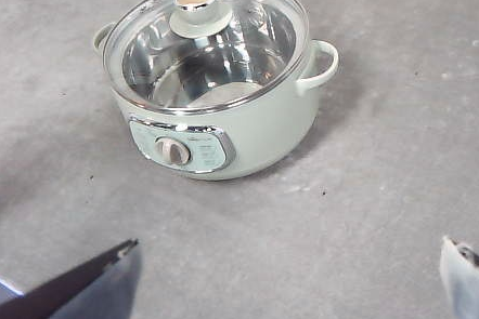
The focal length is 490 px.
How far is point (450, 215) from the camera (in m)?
0.541
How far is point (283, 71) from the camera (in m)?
0.512
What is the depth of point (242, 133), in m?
0.517
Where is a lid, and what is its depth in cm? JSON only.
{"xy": [229, 63], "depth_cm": 64.9}
